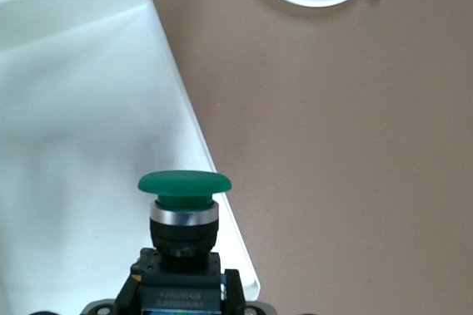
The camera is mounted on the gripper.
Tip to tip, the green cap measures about 37 mm.
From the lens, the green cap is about 134 mm away.
